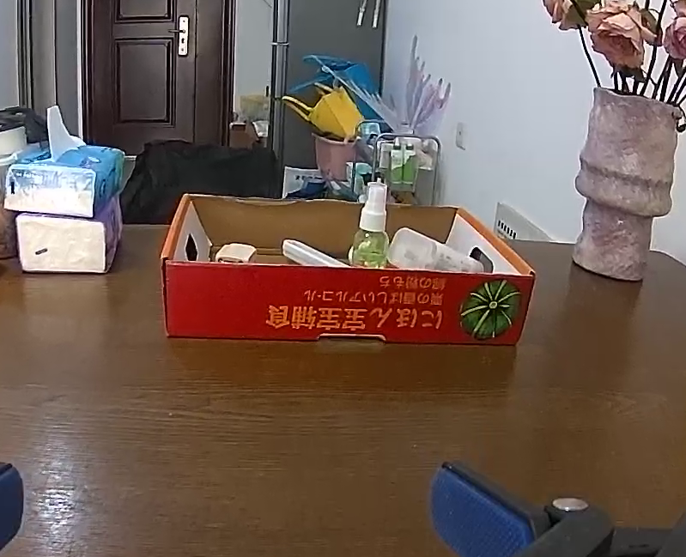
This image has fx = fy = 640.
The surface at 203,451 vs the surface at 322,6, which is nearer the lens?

the surface at 203,451

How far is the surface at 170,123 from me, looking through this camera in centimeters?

~485 cm

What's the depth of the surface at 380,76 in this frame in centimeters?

~325 cm

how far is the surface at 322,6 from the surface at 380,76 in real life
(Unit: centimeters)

~47 cm

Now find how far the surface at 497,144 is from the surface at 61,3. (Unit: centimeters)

~351 cm

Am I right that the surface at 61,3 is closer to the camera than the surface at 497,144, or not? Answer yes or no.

no

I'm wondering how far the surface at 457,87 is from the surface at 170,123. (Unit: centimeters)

~323 cm

